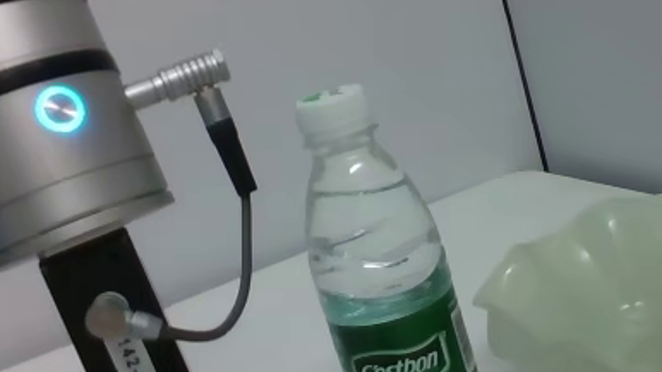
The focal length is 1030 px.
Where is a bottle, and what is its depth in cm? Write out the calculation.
Position in the image: (397, 306)
Edge pixels: (321, 303), (448, 264)
Apparent size = √((448 - 321)² + (303 - 264)²) = 133 px
True size ≈ 5.8 cm
Depth = focal length · true size / apparent size = 1030 · 5.8 / 133 = 44.9 cm
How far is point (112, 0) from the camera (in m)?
0.78
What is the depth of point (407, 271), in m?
0.44
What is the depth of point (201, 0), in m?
0.81
